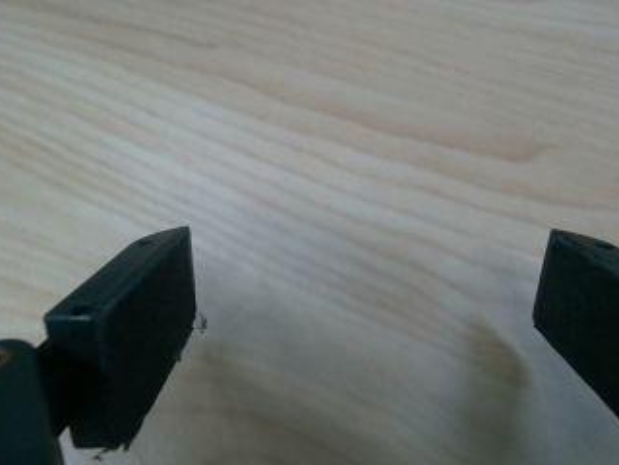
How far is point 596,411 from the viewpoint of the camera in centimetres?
9.8

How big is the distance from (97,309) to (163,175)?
8.3 cm

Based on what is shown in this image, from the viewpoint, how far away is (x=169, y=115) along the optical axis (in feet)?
0.497

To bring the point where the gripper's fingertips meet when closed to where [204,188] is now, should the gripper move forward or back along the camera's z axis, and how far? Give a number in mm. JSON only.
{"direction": "forward", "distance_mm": 23}

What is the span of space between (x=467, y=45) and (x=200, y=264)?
13.8 cm

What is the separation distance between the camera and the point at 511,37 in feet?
0.565

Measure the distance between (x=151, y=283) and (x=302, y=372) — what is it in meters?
0.048

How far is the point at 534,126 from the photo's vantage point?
14.5 centimetres

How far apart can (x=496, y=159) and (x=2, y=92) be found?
18.0 centimetres

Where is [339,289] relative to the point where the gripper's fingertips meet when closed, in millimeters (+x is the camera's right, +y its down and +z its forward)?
(-4, 9, 4)

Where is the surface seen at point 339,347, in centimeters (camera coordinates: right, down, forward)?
(0.8, 3.0, 10.8)

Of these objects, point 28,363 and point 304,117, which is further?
point 304,117

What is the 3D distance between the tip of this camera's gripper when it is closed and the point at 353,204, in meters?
0.023

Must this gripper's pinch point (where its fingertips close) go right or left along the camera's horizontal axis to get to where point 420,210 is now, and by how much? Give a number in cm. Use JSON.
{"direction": "right", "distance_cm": 2.2}

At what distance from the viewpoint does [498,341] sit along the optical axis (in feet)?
0.353

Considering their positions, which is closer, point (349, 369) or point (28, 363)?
point (28, 363)

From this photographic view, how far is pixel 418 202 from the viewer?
0.426 ft

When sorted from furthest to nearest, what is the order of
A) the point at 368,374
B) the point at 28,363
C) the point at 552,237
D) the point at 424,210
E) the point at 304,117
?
the point at 304,117
the point at 424,210
the point at 368,374
the point at 552,237
the point at 28,363

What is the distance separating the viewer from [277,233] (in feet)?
0.412

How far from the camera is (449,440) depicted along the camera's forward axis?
0.316 feet

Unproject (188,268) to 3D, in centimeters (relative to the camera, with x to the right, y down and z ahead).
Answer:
(-2.5, 0.8, 8.9)

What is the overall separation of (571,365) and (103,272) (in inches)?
3.45

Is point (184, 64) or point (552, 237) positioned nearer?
point (552, 237)

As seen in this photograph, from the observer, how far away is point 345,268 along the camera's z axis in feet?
0.391

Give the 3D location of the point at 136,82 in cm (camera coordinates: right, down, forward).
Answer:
(-6.6, -5.7, 16.1)

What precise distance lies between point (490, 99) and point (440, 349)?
0.097m

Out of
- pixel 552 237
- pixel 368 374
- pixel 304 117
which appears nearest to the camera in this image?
pixel 552 237
